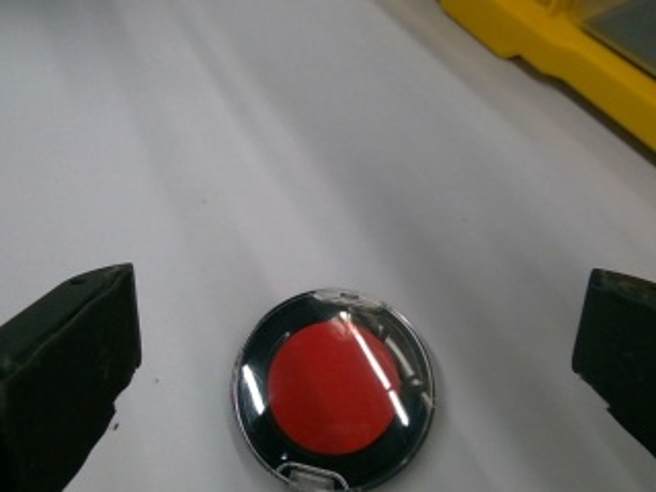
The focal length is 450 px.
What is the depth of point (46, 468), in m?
0.062
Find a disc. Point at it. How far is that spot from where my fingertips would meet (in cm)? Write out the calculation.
Where the fingertips would meet: at (346, 271), depth ≈ 11.2 cm
Disc: at (335, 388), depth ≈ 13.6 cm
Forward = object depth - fingertip depth = 13.6 - 11.2 = 2.4 cm
Right of the fingertips ≈ -0.1 cm
Down from the fingertips ≈ 3.7 cm
Distance = √(forward² + right² + down²) = √(2.4² + (-0.1)² + 3.7²) = 4.4 cm
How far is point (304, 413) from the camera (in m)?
0.134
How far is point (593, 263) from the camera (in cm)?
16.0
